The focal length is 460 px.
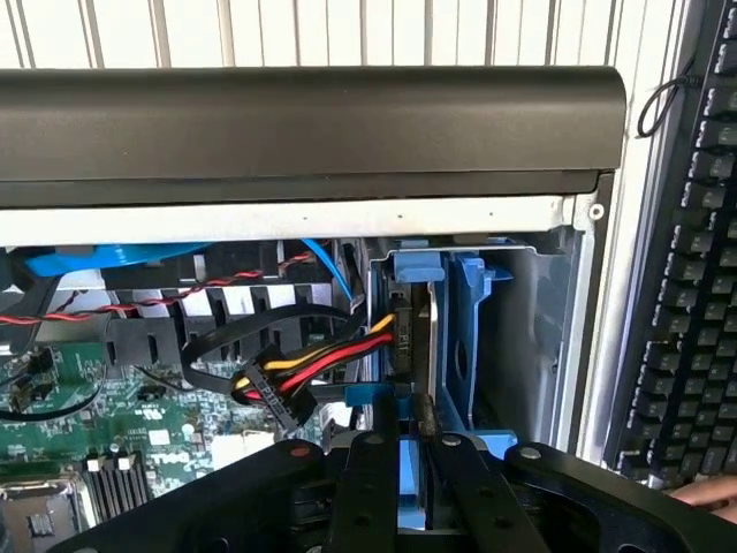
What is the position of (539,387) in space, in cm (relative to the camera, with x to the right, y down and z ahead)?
(7.1, 4.4, 18.8)

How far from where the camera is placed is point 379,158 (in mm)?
131

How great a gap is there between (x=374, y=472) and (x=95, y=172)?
11.1 centimetres

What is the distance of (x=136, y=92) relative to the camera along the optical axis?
12.6 cm

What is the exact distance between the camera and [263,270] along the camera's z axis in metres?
0.201

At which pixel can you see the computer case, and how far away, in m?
[312,128], 0.128 m

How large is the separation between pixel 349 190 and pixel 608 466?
35.9 centimetres

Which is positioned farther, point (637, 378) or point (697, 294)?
point (637, 378)

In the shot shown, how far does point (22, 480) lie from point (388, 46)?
396 mm

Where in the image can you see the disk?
(419, 380)

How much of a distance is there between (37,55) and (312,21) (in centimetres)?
16.7

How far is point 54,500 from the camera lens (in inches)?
13.04

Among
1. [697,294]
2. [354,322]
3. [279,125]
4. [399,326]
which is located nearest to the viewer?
[279,125]

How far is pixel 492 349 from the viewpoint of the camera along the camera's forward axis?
0.234 m

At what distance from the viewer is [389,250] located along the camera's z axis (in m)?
0.158

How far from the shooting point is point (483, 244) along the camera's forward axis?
6.17 inches

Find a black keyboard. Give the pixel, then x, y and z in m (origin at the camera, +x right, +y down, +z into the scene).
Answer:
(691, 298), at (0.218, 0.012, 0.303)

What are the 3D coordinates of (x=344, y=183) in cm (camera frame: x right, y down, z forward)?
(-0.7, -2.9, 13.4)

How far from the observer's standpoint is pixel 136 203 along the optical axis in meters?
0.132

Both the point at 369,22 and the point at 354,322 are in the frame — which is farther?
the point at 369,22
